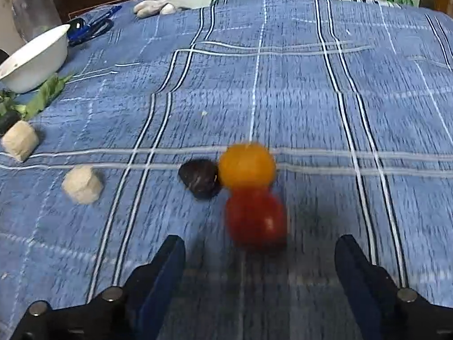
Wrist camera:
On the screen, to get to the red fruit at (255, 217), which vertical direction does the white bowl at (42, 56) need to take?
down
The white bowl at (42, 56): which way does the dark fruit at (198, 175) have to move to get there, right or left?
left
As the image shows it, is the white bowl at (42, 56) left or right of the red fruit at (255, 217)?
left
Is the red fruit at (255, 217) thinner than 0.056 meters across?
yep
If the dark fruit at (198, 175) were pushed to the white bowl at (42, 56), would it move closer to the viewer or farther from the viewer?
farther
